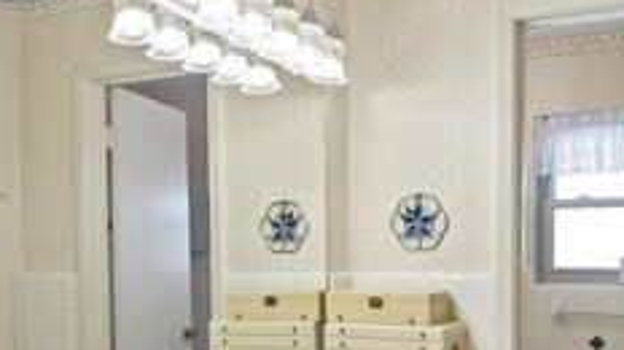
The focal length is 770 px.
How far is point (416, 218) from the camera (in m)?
2.664
